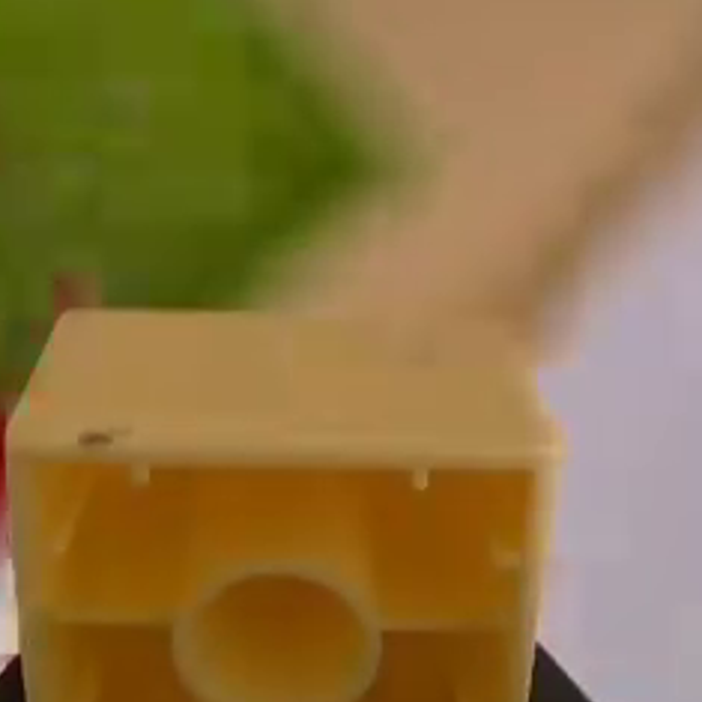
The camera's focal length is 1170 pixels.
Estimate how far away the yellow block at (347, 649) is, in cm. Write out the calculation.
Actual size ≈ 3.1 cm
Edge pixels: (22, 649), (530, 649)
Apparent size = 530 - 22 = 508 px
Distance = focal length · actual size / apparent size = 1170 · 3.1 / 508 = 7.1 cm
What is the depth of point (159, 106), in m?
0.170
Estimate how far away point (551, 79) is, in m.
0.210
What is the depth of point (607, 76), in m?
0.213
